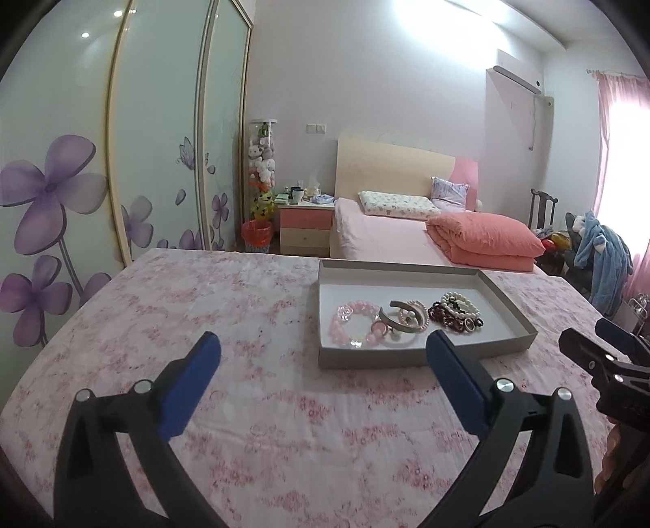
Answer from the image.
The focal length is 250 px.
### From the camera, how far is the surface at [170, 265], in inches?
17.2

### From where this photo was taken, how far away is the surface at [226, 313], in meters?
0.329

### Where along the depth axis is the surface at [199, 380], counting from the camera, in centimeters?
8.2

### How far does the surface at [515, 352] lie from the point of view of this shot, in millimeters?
270

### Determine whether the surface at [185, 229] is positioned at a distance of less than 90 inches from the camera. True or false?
True

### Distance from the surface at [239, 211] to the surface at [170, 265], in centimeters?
193.0

